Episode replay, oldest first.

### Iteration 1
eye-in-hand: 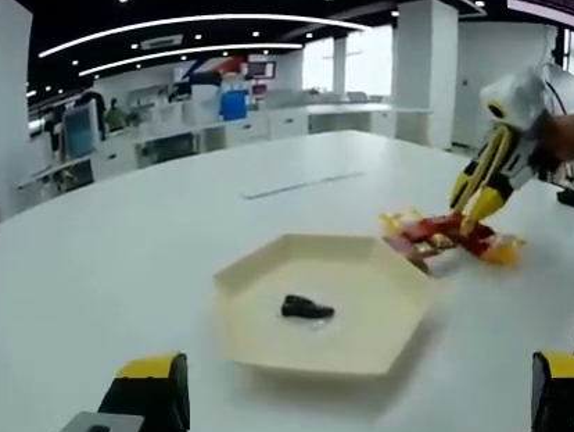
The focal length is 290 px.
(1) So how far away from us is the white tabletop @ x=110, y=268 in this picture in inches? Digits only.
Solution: 15.4

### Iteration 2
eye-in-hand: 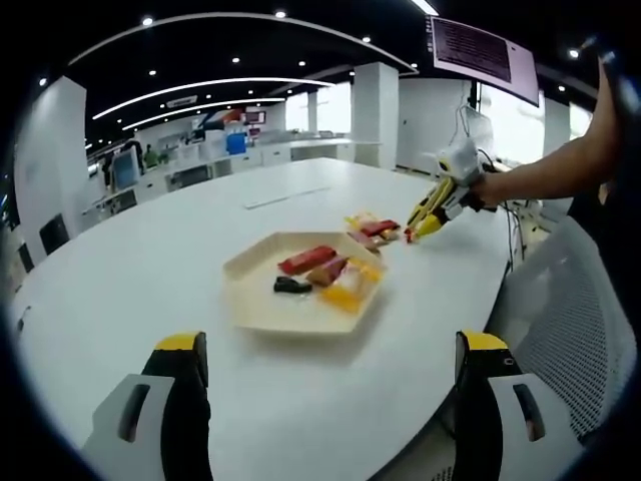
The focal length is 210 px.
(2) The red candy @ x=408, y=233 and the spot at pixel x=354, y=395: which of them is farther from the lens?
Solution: red candy @ x=408, y=233
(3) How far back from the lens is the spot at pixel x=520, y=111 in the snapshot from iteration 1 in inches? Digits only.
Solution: 9.1

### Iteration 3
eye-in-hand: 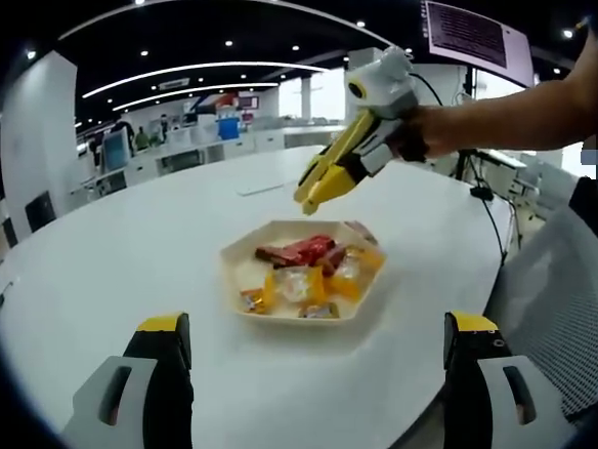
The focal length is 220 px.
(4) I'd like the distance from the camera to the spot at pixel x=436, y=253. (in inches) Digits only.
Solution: 12.1
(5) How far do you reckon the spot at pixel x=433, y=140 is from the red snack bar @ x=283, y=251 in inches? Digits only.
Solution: 9.7
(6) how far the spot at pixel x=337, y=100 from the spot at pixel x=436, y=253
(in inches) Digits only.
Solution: 232.1
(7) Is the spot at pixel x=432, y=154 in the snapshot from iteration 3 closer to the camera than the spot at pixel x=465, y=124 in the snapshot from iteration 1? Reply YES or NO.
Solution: YES
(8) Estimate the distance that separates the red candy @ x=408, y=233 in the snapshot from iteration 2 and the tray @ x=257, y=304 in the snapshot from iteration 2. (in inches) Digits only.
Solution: 11.9
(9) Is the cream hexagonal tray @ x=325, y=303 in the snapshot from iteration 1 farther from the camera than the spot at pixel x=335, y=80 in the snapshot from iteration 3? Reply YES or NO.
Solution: NO
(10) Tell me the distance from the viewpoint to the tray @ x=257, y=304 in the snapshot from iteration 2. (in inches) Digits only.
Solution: 9.6
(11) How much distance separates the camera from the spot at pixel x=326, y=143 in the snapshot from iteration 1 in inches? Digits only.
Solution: 42.6
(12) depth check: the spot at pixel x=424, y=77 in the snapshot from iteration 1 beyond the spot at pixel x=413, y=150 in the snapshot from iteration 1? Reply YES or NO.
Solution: YES
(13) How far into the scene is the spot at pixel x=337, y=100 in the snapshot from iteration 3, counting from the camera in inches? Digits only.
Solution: 200.2
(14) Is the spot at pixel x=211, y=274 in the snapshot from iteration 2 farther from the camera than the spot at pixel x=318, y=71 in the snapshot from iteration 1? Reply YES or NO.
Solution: NO
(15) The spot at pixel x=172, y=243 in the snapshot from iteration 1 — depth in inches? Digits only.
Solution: 17.5
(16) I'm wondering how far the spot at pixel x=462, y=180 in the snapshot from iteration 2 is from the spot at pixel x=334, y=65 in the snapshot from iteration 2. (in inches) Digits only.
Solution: 214.2
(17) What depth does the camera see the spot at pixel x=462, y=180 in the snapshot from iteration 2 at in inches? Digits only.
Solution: 12.2
